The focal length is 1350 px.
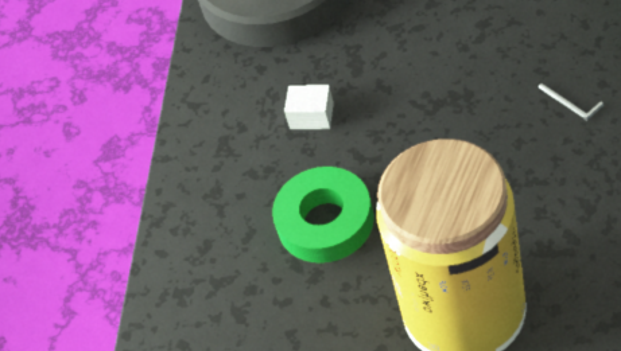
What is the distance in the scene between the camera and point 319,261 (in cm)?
94.5

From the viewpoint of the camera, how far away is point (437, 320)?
2.735ft

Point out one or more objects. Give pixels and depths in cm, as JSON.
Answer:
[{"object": "block", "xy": [309, 106], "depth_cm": 100.3}, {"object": "jar", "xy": [453, 249], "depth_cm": 77.0}]

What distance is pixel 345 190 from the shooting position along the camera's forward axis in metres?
0.955

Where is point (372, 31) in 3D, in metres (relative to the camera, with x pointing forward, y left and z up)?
(1.065, -0.049, 0.114)

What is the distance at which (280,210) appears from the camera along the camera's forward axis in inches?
37.61

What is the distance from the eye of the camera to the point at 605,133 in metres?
0.965

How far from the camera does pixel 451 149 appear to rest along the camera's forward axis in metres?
0.800

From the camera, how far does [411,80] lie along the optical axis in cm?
102.8

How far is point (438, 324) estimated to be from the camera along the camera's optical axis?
0.837m
